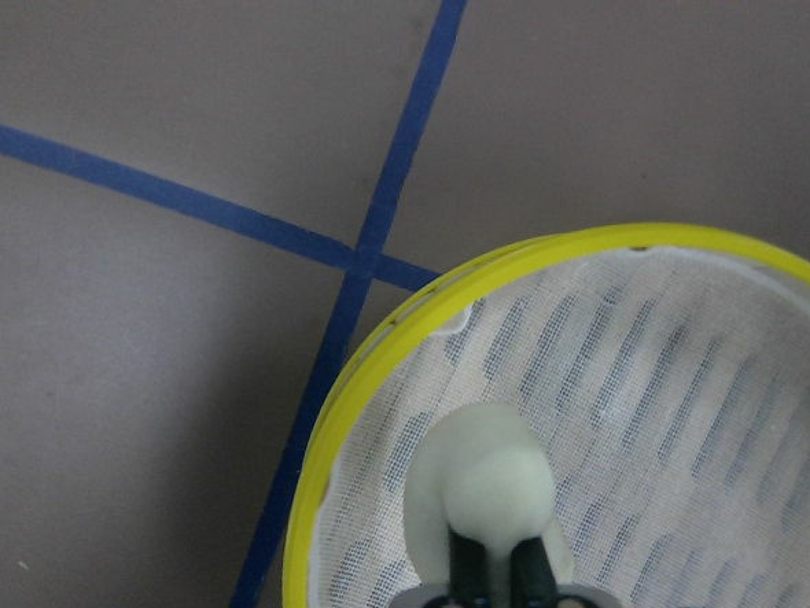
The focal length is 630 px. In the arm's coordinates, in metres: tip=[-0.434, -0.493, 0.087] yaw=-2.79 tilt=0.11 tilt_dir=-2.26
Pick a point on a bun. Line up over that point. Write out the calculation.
Bun: at (488, 479)
Going straight down, the gripper lands at: (452, 467)
Gap right in the picture ≈ -0.003 m
Gap up in the picture ≈ 0.024 m
Picture right, in the arm's axes = (cos(yaw), sin(yaw)) = (cos(-2.79), sin(-2.79)) = (-0.939, -0.344)
Picture up, in the arm's axes = (-sin(yaw), cos(yaw)) = (0.344, -0.939)
Move = gap right * picture right + gap up * picture up = -0.003 * (-0.939, -0.344) + 0.024 * (0.344, -0.939) = (0.011, -0.022) m
Goal = tip + move = (-0.434, -0.493) + (0.011, -0.022) = (-0.423, -0.515) m
Distance to move = sqrt(0.011^2 + (-0.022)^2) = 0.025 m
Lined up before moving (within 0.02 m)? 0.025 >= 0.02, so no
